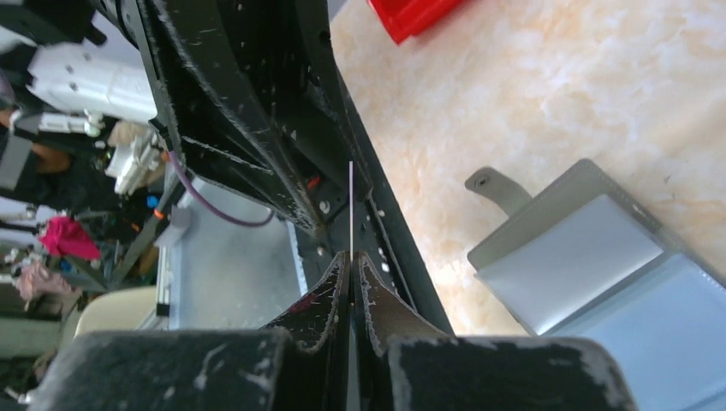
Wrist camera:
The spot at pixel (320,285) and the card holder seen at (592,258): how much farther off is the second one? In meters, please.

About 0.114m.

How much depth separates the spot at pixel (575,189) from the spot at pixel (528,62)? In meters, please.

About 0.088m.

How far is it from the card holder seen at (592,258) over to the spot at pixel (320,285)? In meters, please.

About 0.186m.

